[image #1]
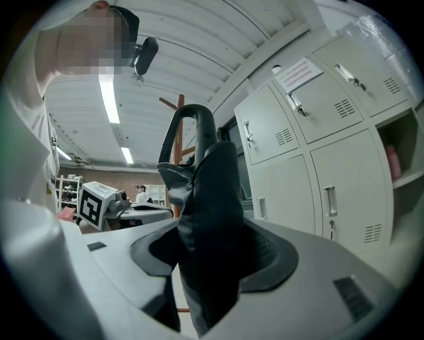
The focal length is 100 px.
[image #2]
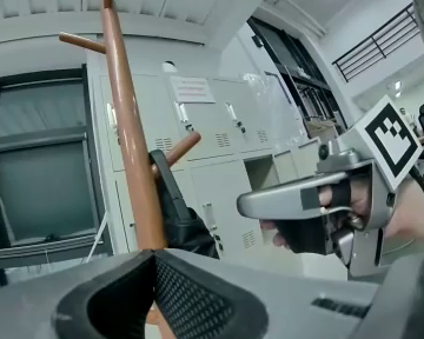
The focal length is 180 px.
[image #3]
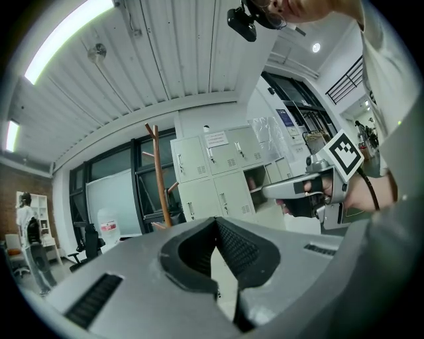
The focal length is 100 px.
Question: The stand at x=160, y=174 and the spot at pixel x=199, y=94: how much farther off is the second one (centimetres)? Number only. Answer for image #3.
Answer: 108.5

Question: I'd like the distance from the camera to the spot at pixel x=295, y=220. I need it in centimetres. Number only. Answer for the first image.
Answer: 31.2

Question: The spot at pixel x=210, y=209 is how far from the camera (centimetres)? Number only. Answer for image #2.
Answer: 70.5

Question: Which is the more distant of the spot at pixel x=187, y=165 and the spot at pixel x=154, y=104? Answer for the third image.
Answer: spot at pixel x=154, y=104

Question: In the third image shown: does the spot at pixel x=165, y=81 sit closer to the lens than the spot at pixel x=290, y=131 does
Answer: yep

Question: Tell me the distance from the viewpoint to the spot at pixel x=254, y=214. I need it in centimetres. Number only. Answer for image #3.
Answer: 84.0

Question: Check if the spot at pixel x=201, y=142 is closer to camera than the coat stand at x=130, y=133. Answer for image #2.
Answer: nope

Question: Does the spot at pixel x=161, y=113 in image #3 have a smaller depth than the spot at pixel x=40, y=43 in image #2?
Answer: nope

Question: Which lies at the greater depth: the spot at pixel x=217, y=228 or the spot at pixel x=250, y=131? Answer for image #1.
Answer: spot at pixel x=250, y=131

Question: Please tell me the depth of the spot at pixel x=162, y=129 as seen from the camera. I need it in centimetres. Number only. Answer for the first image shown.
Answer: 221.5

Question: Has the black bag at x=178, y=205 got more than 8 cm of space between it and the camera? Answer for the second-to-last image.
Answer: yep

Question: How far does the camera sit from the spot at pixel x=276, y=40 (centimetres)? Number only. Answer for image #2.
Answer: 417.6

